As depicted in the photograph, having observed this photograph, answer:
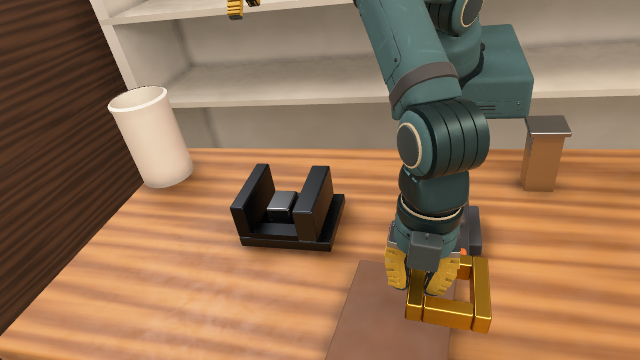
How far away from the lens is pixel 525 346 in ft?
1.786

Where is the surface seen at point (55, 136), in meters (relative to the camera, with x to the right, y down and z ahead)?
(-1.147, -0.189, 1.830)

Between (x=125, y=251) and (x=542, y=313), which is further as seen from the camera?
(x=125, y=251)

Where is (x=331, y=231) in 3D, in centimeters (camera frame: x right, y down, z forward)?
(2.0, 9.1, 74.2)

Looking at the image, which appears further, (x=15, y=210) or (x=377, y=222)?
(x=15, y=210)

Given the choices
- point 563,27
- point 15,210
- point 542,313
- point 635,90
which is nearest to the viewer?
point 542,313

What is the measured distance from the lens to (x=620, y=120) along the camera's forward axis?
2026 millimetres

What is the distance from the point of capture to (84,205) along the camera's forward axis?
1.988m

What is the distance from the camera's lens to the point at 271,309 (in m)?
0.650

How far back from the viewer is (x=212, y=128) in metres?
2.625

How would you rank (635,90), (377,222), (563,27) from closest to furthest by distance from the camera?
1. (377,222)
2. (635,90)
3. (563,27)

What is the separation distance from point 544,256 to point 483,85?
1.331 feet

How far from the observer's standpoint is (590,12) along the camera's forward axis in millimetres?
1792

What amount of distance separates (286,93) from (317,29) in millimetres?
442

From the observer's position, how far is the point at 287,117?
2451mm

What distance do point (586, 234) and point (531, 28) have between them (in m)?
1.509

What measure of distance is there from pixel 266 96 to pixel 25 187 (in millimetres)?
1049

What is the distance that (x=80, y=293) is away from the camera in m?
0.736

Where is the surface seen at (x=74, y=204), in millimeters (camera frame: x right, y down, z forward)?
(-1125, 112, 1933)

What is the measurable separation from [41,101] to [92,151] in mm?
334

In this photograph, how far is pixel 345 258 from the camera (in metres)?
0.715

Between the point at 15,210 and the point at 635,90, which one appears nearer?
the point at 635,90

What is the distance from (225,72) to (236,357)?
6.167ft
